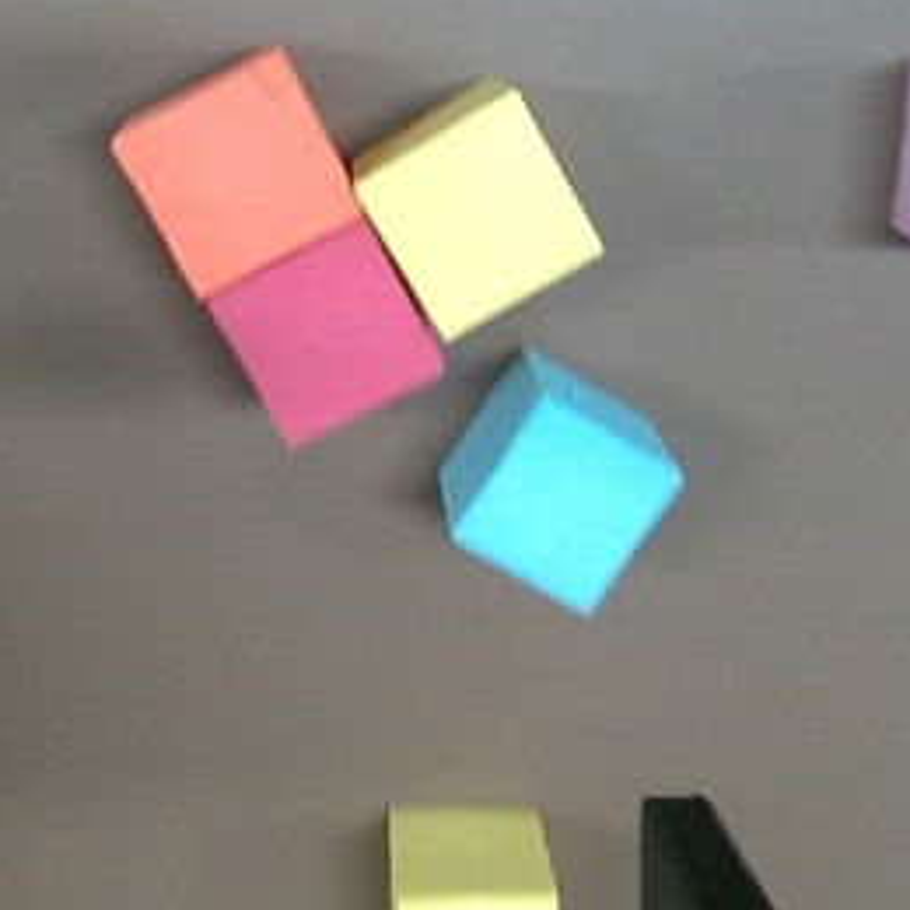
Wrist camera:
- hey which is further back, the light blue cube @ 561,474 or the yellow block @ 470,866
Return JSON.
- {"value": "yellow block"}
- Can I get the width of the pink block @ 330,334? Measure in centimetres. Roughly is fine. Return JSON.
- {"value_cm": 6}
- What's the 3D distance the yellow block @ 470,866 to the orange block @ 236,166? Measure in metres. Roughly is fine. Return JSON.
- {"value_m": 0.30}
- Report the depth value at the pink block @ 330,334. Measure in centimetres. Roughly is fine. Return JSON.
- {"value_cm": 45}
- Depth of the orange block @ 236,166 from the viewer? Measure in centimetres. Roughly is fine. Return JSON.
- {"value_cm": 44}
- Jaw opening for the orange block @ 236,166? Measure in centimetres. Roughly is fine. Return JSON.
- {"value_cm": 6}
